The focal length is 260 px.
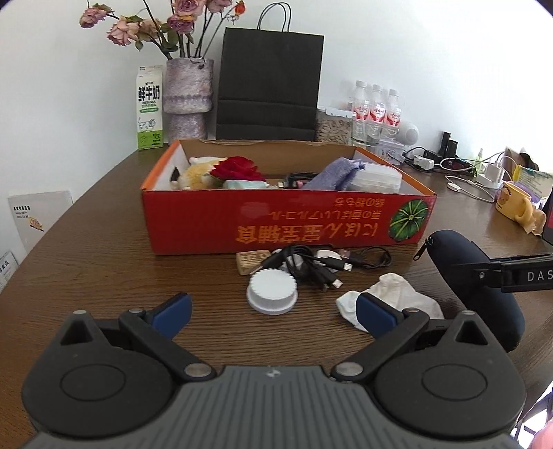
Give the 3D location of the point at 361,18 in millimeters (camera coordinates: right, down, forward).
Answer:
(264, -650, 553)

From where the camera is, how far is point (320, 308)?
8.05 inches

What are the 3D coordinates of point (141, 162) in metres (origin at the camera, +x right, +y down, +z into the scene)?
(-0.296, -0.152, 0.507)

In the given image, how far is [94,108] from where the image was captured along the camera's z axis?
0.594 m

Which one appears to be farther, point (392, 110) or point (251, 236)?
point (392, 110)

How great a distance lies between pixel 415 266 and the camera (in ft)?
0.861

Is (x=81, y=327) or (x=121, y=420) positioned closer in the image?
(x=121, y=420)

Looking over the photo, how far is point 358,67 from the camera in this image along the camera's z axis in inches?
25.32

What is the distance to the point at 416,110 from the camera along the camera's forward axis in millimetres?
725

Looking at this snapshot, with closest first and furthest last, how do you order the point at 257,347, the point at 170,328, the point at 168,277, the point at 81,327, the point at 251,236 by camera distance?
the point at 81,327 → the point at 170,328 → the point at 257,347 → the point at 168,277 → the point at 251,236

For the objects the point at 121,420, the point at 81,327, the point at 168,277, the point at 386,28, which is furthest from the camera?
the point at 386,28

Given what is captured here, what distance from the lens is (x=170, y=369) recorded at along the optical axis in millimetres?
59

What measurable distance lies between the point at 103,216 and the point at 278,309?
273 millimetres

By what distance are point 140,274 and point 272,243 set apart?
13.3 cm

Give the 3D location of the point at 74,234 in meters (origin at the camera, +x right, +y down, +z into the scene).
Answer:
(-0.255, 0.004, 0.258)

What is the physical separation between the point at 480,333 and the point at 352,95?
0.768 meters

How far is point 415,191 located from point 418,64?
68.3 cm

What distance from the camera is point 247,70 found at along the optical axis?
1.778 ft

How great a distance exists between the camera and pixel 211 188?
0.295m

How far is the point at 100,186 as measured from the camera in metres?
0.388

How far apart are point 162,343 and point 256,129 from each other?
0.619 meters

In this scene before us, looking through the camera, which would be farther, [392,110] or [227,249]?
[392,110]

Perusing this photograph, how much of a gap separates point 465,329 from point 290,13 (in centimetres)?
80.3
